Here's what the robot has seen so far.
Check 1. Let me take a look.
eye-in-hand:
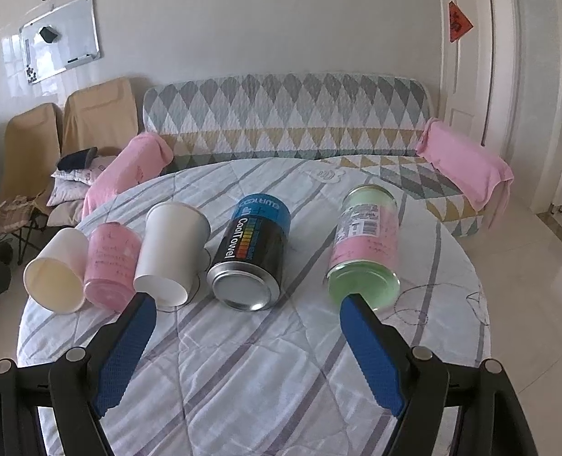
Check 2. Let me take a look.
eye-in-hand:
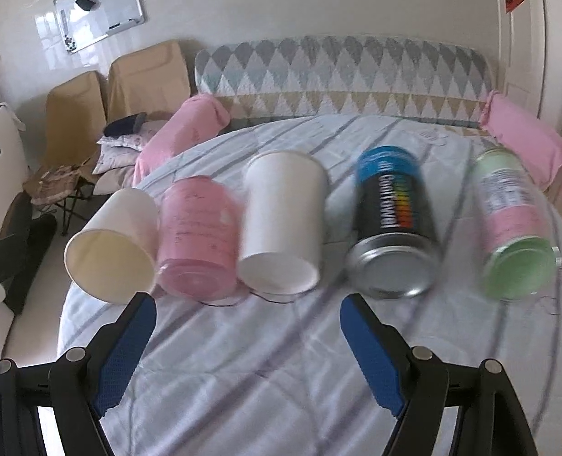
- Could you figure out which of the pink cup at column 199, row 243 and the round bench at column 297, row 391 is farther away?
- the pink cup
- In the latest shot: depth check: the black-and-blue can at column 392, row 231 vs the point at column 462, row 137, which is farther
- the point at column 462, row 137
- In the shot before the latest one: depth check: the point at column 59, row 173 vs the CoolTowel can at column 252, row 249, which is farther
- the point at column 59, row 173
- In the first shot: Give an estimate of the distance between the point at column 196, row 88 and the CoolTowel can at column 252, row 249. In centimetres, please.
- 127.8cm
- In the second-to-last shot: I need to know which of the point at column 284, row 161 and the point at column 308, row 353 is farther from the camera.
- the point at column 284, row 161
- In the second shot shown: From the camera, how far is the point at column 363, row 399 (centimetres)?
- 12.9cm
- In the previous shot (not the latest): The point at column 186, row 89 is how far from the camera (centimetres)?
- 121.3cm
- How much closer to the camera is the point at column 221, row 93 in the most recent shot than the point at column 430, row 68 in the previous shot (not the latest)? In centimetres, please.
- 22.1cm
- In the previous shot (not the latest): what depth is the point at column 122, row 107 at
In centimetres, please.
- 120.1cm
